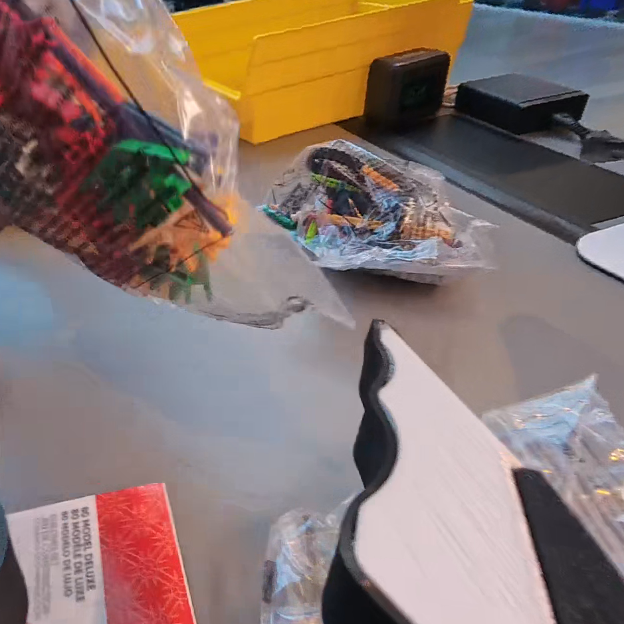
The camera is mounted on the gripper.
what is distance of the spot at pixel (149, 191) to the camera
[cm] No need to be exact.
14 cm.
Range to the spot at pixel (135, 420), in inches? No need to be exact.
10 in.
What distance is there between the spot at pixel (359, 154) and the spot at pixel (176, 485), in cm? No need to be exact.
23 cm.
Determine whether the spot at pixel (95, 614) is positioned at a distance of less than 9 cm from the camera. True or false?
False.
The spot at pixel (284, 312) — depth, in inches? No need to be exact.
6 in.
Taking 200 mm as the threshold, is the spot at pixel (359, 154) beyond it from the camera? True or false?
True.
